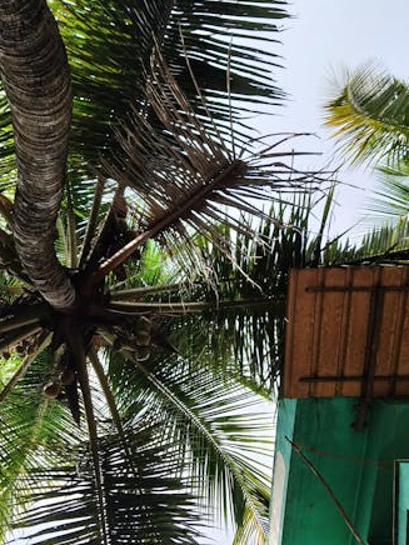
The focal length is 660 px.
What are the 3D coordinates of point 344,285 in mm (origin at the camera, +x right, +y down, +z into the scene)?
(763, 75, 3621)

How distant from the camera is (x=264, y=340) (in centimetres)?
456

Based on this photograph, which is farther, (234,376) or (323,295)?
(234,376)

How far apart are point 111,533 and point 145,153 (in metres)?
2.33

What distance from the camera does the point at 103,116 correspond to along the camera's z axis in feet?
13.3

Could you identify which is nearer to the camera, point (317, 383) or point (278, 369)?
point (317, 383)

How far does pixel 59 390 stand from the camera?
14.3ft

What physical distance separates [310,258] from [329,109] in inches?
125

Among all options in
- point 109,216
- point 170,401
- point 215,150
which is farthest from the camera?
point 170,401

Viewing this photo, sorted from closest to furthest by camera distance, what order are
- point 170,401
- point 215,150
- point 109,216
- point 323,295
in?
point 215,150
point 323,295
point 109,216
point 170,401

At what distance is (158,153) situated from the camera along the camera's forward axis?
3065 millimetres

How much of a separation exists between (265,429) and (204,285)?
5.62ft

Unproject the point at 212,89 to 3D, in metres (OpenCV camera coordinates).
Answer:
(0.04, -1.09, 4.03)

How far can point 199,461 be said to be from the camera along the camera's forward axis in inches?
223

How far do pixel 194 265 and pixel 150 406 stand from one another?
8.12ft

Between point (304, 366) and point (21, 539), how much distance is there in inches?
73.8

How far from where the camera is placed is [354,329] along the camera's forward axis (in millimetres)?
3680

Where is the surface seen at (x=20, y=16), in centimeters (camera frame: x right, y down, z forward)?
(-44, -61, 161)

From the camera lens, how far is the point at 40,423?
5.37 metres

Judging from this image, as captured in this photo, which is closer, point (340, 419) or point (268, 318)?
point (340, 419)

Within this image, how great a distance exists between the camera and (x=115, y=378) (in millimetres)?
5938

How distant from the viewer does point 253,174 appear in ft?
8.75

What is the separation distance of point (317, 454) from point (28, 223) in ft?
6.97
